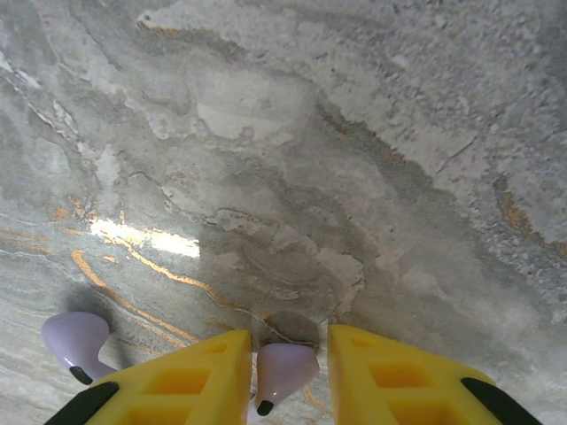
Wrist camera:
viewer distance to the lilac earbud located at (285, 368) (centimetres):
8.9
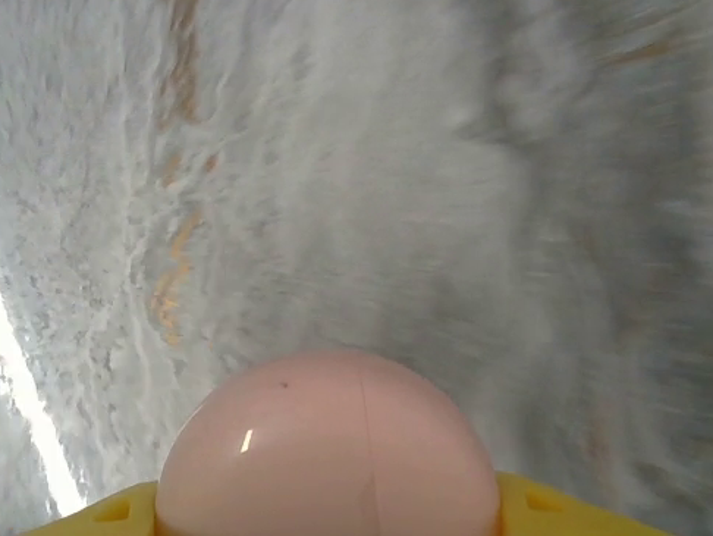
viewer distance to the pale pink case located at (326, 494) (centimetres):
6.8
